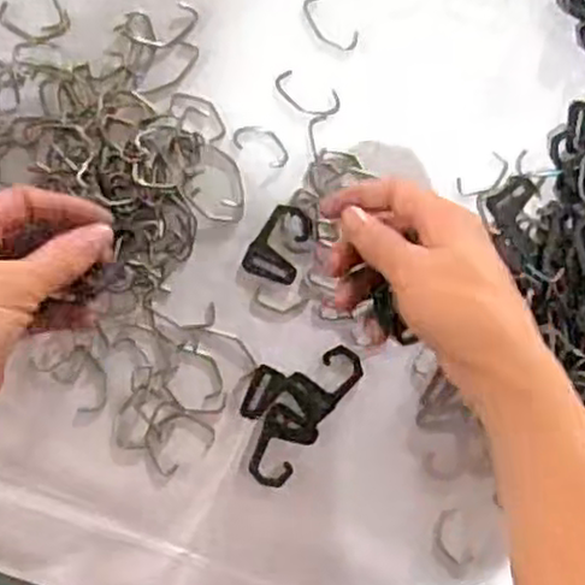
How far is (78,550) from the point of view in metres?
0.429

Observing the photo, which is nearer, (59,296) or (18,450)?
(59,296)

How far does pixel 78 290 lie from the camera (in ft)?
1.197

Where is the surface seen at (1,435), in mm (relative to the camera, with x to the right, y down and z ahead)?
(-151, 74, 418)

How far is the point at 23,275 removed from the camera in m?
0.332

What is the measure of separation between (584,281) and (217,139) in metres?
0.220

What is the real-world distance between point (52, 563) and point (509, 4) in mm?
402

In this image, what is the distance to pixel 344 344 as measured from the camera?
1.500 feet

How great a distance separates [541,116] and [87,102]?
25.9 centimetres

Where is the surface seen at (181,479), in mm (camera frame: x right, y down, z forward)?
(-61, 101, 441)

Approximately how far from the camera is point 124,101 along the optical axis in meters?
0.432

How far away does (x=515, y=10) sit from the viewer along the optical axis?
48.2 centimetres

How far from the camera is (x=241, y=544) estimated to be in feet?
1.472

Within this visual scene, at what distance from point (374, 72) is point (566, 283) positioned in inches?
6.30

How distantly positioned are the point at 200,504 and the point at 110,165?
188mm

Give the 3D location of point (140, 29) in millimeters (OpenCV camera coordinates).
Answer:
(-82, -142, 437)

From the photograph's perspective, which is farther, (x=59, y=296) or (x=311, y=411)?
(x=311, y=411)

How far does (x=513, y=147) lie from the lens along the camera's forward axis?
48.0 cm

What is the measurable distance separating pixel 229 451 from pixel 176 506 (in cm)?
4.0

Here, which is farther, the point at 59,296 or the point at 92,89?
the point at 92,89

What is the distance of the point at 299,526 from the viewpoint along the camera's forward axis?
17.89 inches
